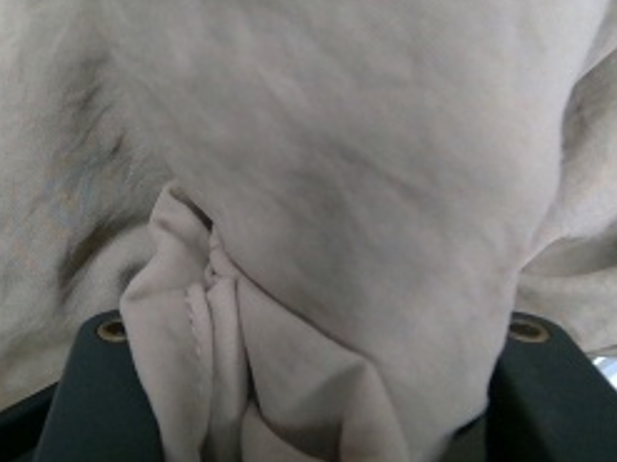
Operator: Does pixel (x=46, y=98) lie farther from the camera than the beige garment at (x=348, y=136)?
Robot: yes
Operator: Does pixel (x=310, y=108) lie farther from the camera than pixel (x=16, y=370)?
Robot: no
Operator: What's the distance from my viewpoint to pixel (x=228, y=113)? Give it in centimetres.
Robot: 6.8 cm
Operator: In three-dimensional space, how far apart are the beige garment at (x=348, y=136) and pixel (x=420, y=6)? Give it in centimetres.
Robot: 1.5 cm
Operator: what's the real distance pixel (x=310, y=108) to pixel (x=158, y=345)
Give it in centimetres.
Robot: 3.5 cm
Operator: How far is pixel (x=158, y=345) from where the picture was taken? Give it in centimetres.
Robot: 6.7 cm
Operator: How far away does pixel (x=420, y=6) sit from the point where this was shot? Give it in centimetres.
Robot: 5.8 cm
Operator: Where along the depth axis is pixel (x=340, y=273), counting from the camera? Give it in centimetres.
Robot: 6.6 cm
